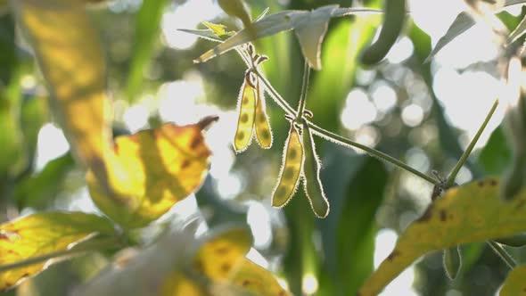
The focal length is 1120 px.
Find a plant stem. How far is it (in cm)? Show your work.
Pixel: (340, 138)
Edges: (254, 72), (438, 183)
Apparent size = √((438 - 254)² + (183 - 72)²) = 215 px
Actual size ≈ 10.6 cm
Depth = focal length × actual size / apparent size = 1120 × 10.6 / 215 = 55.2 cm
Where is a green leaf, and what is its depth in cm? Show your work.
Pixel: (287, 22)
Edges: (196, 60), (371, 10)
Apparent size = √((371 - 196)² + (60 - 10)²) = 182 px
Actual size ≈ 7.7 cm
Depth = focal length × actual size / apparent size = 1120 × 7.7 / 182 = 47.4 cm
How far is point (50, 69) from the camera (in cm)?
37.2
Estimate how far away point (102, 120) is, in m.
0.372
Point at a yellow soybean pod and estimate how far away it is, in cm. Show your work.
Pixel: (313, 176)
Edges: (304, 119), (320, 217)
Apparent size = √((320 - 304)² + (217 - 119)²) = 99 px
Actual size ≈ 4.9 cm
Depth = focal length × actual size / apparent size = 1120 × 4.9 / 99 = 55.4 cm
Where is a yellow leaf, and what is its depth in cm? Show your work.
Pixel: (152, 172)
Edges: (102, 209), (216, 119)
Apparent size = √((216 - 102)² + (209 - 119)²) = 145 px
Actual size ≈ 6.2 cm
Depth = focal length × actual size / apparent size = 1120 × 6.2 / 145 = 47.9 cm
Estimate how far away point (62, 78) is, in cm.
37.1
